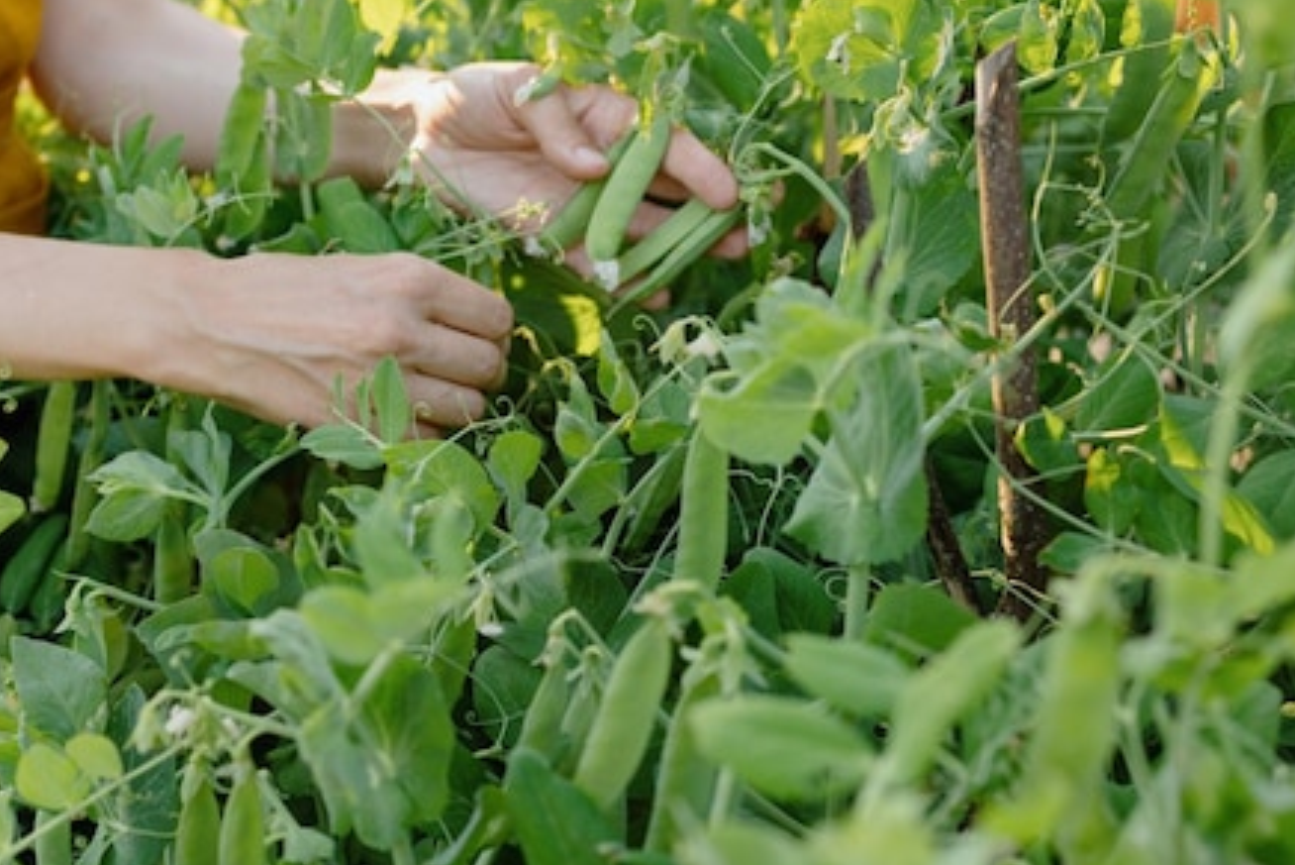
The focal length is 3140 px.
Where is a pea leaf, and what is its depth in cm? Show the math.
Location: (782, 744)
Edge pixels: (687, 717), (868, 768)
Size in pixels = √((868 - 687)² + (768 - 717)²) = 188 px
Actual size ≈ 5.0 cm
Depth = focal length · actual size / size in pixels = 3140 · 5.0 / 188 = 83.5 cm
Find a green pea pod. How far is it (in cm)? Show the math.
Location: (1150, 170)
Edge pixels: (1112, 307), (1189, 40)
Size in pixels = √((1189 - 1112)² + (307 - 40)²) = 278 px
Actual size ≈ 10.5 cm
Depth = focal length · actual size / size in pixels = 3140 · 10.5 / 278 = 118.6 cm
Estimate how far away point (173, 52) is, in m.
1.71
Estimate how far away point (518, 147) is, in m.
1.42
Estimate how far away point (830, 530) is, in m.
0.97
